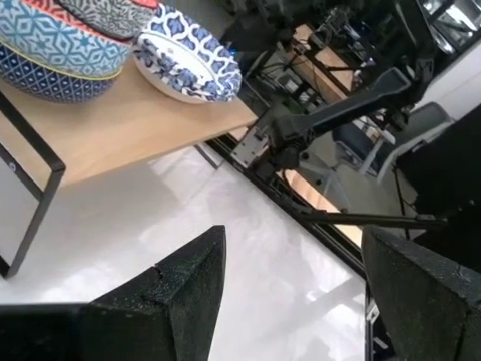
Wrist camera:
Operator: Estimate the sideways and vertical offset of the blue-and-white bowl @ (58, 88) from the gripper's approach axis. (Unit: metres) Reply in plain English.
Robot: You'd move 0.192 metres left and 0.038 metres up.
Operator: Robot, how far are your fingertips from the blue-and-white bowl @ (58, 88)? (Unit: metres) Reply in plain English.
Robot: Around 0.278 metres to the blue-and-white bowl @ (58, 88).
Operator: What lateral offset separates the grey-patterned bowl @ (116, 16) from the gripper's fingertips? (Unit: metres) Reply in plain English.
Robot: About 0.131 metres left, I think.
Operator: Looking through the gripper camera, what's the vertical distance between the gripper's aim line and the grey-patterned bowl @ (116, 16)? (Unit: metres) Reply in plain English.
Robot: You need 0.094 metres up.
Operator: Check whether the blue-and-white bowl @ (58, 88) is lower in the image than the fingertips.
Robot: No.
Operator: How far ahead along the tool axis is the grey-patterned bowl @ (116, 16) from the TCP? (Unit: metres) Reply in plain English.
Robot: 0.194 metres or so.
